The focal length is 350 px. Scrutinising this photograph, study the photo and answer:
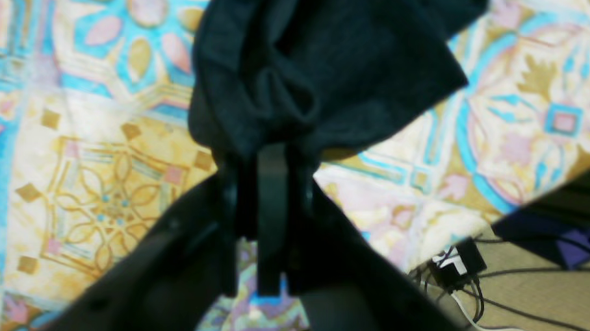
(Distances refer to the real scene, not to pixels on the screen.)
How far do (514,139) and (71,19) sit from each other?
0.623 feet

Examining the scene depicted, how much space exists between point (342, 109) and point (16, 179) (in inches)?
5.51

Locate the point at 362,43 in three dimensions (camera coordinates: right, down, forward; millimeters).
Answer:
(25, -46, 141)

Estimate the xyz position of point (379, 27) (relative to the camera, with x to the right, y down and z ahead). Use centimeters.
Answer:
(3.1, -5.2, 14.1)

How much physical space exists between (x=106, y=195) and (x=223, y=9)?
0.292 ft

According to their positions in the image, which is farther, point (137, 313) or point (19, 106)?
point (19, 106)

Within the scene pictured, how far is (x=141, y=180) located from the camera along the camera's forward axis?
5.70 inches

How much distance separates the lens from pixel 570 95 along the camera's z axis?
158 millimetres

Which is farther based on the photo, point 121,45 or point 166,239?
point 121,45

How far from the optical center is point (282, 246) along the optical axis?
9.5cm

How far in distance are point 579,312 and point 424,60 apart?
1.234 meters

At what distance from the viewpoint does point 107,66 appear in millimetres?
141

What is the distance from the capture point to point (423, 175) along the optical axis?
15.6cm

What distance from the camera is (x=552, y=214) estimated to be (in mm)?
365

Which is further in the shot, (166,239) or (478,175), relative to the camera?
(478,175)

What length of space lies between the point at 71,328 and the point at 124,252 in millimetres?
103

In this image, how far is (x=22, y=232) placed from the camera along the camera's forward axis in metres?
0.142

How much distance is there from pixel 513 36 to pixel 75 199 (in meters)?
0.195

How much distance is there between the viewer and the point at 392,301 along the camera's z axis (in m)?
0.064

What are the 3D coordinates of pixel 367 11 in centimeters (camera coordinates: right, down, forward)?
(2.7, -5.8, 14.0)

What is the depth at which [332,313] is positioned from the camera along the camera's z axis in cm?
7.9
